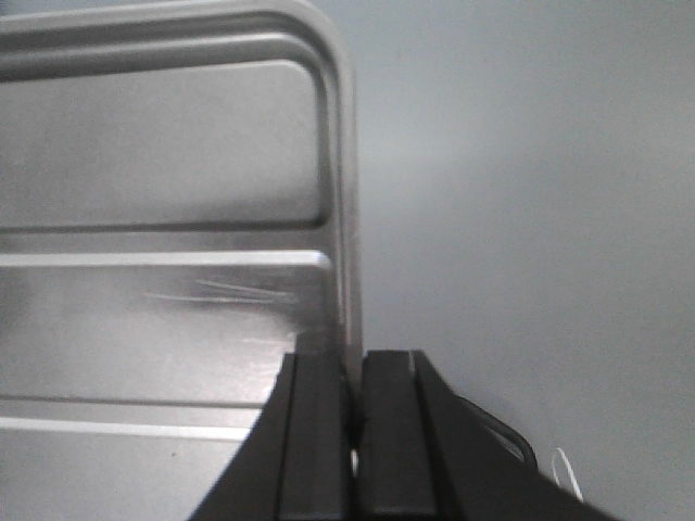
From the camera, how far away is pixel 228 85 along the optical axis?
0.125 meters

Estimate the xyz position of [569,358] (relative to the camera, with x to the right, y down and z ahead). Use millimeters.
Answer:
(373, 197, 910)

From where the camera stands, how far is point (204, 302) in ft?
0.456

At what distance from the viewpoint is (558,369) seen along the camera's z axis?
0.910 m

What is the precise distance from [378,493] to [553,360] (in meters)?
0.917

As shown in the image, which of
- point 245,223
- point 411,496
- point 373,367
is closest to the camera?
point 411,496

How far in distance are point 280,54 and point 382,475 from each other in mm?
86

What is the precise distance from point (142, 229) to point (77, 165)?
0.023 metres

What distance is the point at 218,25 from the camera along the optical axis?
11.2cm

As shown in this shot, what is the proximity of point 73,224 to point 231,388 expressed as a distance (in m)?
0.059

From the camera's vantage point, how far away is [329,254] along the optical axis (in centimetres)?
12.5

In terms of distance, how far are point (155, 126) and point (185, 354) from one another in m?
0.059

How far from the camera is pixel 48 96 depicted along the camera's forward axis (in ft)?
0.439

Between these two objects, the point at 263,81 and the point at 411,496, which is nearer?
the point at 411,496

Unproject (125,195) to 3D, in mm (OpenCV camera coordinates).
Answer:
(-55, -11, 136)

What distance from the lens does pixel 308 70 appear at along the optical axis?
0.118 metres

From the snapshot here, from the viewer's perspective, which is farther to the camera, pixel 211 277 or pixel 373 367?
pixel 211 277

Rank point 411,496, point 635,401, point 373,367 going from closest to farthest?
1. point 411,496
2. point 373,367
3. point 635,401

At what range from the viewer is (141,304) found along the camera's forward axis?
0.467 feet

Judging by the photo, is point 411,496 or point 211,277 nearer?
point 411,496

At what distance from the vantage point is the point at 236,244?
0.130 metres

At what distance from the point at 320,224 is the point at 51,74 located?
7.4 centimetres

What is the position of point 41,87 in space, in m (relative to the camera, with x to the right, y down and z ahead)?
(-0.074, -0.038, 0.133)
